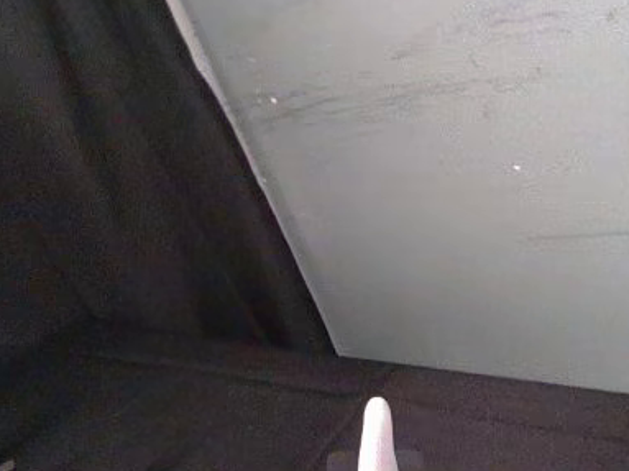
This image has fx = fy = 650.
1. Which is further into the scene, the surface at [314, 332] or the surface at [4, 271]?
the surface at [314, 332]
2. At what distance from the camera does the surface at [375, 279] appear?
964 millimeters
3. How far back from the lens is the surface at [148, 210]?
965 millimeters
4. Looking at this photo, is the surface at [583, 458] farther from the camera than the surface at [299, 255]? Write 1 for yes and 0 for no.
0
5. Along the viewing direction, how far away is the surface at [66, 99]?
891 millimeters
